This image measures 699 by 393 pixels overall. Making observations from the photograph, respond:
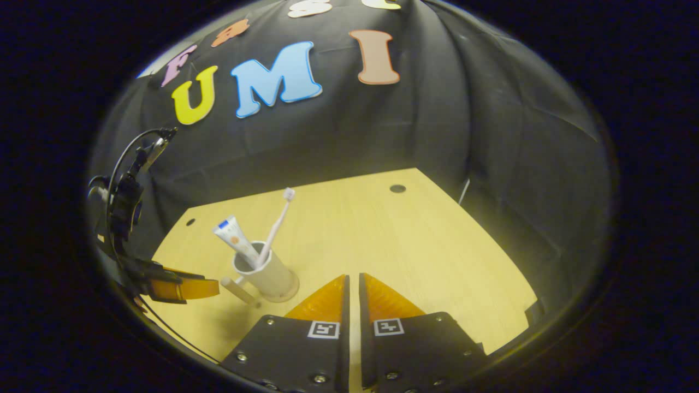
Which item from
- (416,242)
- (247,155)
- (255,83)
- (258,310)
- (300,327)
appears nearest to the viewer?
(300,327)

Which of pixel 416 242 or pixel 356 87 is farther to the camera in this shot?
pixel 356 87

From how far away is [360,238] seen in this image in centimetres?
39.2

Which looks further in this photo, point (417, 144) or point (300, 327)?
point (417, 144)

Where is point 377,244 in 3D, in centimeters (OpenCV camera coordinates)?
(5.7, 10.7, 36.9)

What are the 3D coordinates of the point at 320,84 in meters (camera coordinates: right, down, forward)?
(-0.101, -0.445, 0.465)

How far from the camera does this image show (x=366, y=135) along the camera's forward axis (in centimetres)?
59.8

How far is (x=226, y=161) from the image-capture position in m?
0.598

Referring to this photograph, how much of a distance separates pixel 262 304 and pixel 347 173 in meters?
0.567

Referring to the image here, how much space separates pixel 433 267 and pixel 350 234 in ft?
0.672

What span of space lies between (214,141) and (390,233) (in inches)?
30.74

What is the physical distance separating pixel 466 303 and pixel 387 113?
0.666 m

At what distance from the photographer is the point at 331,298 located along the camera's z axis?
9.5 cm

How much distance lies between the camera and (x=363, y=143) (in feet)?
2.012

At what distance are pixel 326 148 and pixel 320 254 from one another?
42.8cm

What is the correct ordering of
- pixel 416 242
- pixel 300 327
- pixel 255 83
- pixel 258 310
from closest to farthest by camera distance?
pixel 300 327 → pixel 258 310 → pixel 416 242 → pixel 255 83

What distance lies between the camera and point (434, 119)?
1.762 feet

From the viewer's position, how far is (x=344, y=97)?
1.660 feet

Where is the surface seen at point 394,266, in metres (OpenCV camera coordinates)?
(0.084, 0.143, 0.311)

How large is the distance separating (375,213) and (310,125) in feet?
1.335

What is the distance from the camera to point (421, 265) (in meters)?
0.303

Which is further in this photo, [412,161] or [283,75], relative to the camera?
[412,161]

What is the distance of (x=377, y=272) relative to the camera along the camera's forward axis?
12.04 inches
